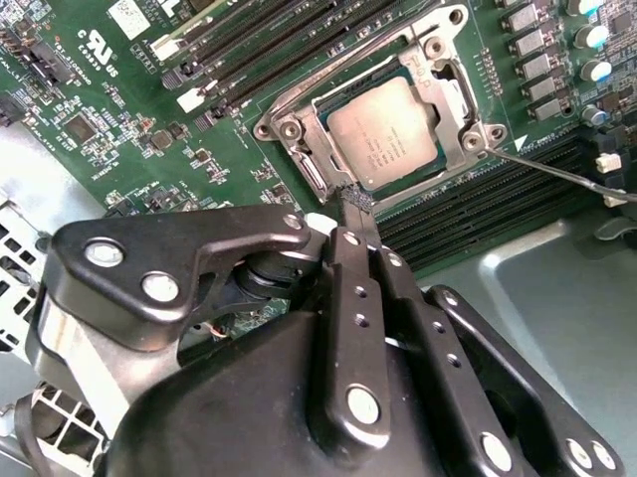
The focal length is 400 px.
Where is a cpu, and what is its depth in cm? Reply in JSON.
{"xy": [383, 134], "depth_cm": 17.6}
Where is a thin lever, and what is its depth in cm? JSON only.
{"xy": [557, 174], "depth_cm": 15.4}
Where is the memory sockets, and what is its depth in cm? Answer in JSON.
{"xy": [468, 204], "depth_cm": 20.1}
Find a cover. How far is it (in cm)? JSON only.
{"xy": [450, 91], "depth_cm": 16.4}
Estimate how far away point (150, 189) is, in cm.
20.0
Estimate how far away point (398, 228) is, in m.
0.209
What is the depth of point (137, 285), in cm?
6.8
